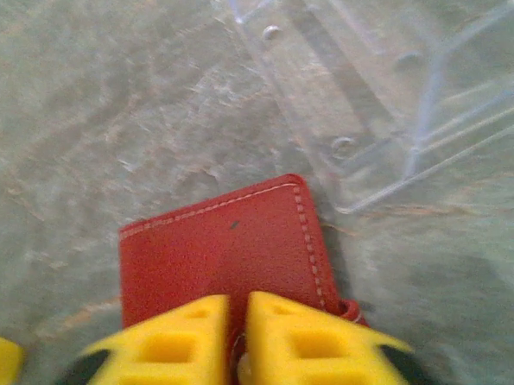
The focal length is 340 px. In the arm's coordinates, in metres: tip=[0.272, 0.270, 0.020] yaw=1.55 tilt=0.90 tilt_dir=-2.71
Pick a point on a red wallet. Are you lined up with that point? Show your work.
Red wallet: at (221, 242)
Spot straight below the gripper: (242, 310)
Error right in the picture ≈ -0.008 m
Error up in the picture ≈ 0.020 m
Picture right, in the arm's axes = (cos(yaw), sin(yaw)) = (cos(1.55), sin(1.55)) = (0.021, 1.000)
Picture up, in the arm's axes = (-sin(yaw), cos(yaw)) = (-1.000, 0.021)
Move = error right · picture right + error up · picture up = -0.008 · (0.021, 1.000) + 0.020 · (-1.000, 0.021) = (-0.020, -0.008) m
Target = tip + move = (0.272, 0.270) + (-0.020, -0.008) = (0.252, 0.262) m
Length of the move = √((-0.020)² + (-0.008)²) = 0.022 m
Lined up (within 0.02 m)? 0.022 ≥ 0.02, so no
